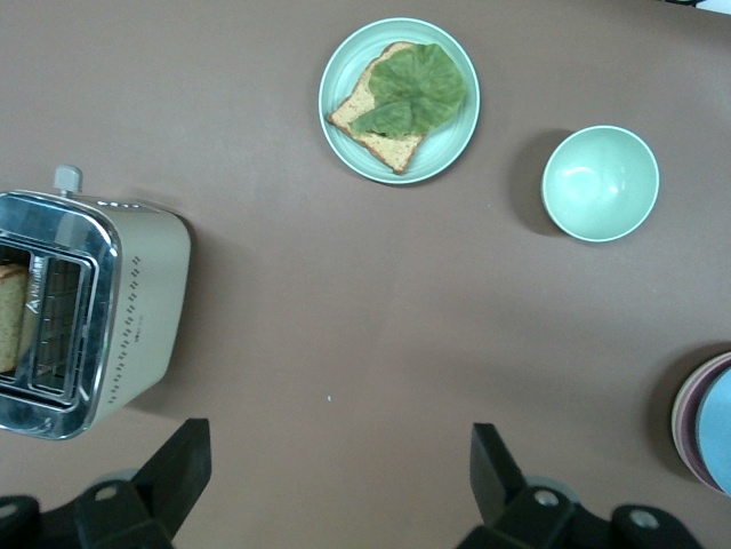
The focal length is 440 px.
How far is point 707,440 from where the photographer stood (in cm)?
56.1

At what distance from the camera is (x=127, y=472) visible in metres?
0.625

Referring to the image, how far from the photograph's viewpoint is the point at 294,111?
0.574 metres

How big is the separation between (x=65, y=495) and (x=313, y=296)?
485 millimetres

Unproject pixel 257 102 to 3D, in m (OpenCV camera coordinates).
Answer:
(-0.145, -0.231, 0.575)

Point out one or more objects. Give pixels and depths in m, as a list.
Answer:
- toaster [80, 313]: 0.437 m

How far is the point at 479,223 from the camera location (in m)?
0.581

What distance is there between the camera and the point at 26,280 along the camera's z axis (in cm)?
44.5

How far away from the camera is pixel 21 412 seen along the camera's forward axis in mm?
461

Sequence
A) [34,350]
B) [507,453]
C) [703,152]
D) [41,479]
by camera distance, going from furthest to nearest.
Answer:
[41,479], [703,152], [34,350], [507,453]

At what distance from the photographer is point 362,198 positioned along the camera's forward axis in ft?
1.915

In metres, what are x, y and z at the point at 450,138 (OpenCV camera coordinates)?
(0.103, -0.178, 0.560)

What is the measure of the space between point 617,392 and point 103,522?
649mm

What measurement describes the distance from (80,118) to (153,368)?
34.8cm

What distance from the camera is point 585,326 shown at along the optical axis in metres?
0.590

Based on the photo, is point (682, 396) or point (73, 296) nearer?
point (73, 296)

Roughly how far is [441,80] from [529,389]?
1.373ft

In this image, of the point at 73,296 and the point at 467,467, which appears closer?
the point at 73,296
